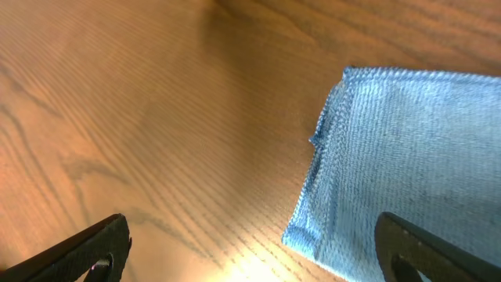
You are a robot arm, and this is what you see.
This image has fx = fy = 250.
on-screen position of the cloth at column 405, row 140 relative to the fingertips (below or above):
Above
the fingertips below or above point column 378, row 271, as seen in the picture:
Above
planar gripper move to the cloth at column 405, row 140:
Right by 0.090 m and up by 0.011 m
